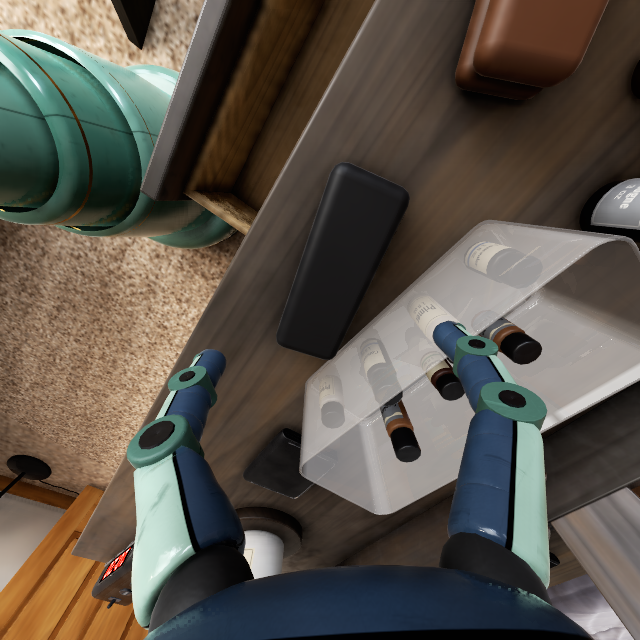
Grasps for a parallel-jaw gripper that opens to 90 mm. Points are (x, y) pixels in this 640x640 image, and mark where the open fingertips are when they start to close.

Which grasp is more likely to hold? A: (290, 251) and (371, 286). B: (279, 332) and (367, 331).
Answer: A

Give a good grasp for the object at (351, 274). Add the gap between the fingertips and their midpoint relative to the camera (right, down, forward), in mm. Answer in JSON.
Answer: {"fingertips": [[288, 253], [373, 284]], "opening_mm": 81, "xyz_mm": [11, -45, 217]}

